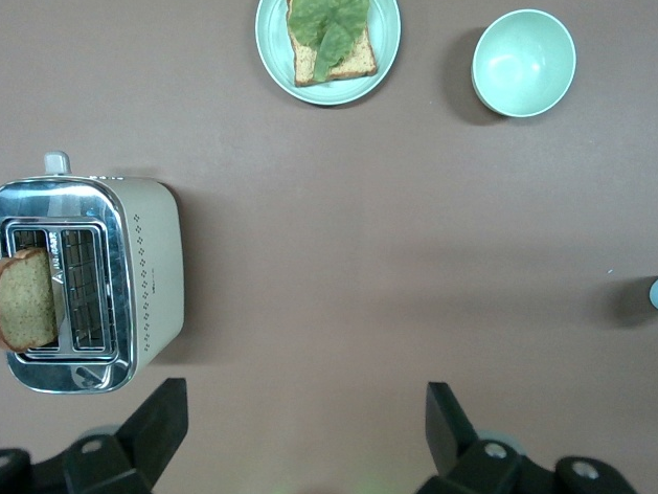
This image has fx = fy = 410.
Please verify whether the lens is less than 6 centimetres from pixel (x=85, y=477).
[A] No
[B] Yes
A
Please verify whether the lens is less than 99 centimetres from pixel (x=277, y=381).
[A] Yes
[B] No
A
Please verify whether the lens is less than 80 centimetres from pixel (x=318, y=435).
[A] No
[B] Yes
B
